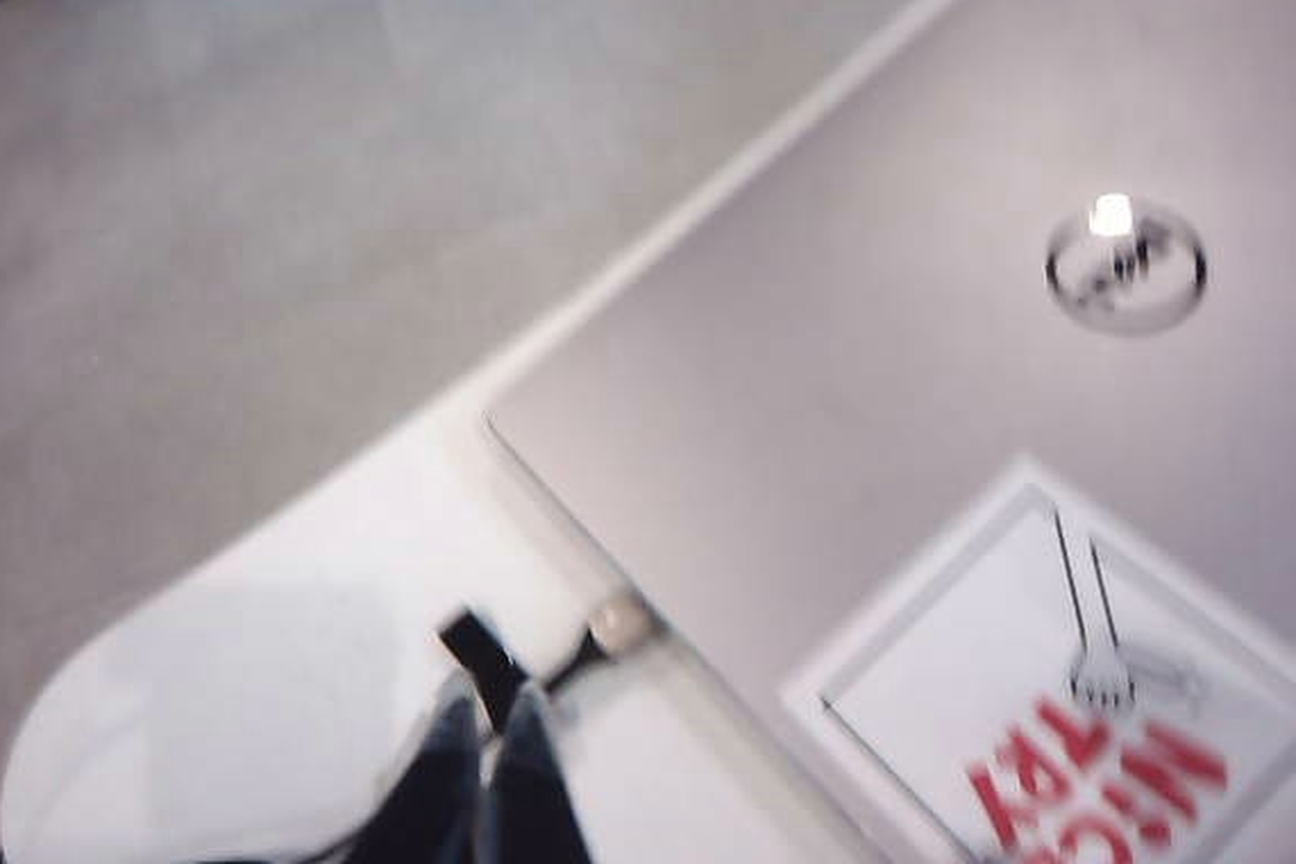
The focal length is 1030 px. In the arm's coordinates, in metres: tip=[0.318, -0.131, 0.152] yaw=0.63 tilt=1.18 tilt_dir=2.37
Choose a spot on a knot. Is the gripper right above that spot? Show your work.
Knot: at (480, 649)
Where the gripper would land: below the picture
Error right in the picture ≈ -0.099 m
Error up in the picture ≈ 0.080 m
Picture right, in the arm's axes = (cos(yaw), sin(yaw)) = (cos(0.63), sin(0.63)) = (0.808, 0.589)
Picture up, in the arm's axes = (-sin(yaw), cos(yaw)) = (-0.589, 0.808)
Move = error right × picture right + error up × picture up = -0.099 × (0.808, 0.589) + 0.080 × (-0.589, 0.808) = (-0.127, 0.006) m
Target = tip + move = (0.318, -0.131) + (-0.127, 0.006) = (0.191, -0.125) m
Distance to move = √((-0.127)² + 0.006²) = 0.127 m
Lined up (within 0.02 m)? 0.127 ≥ 0.02, so no
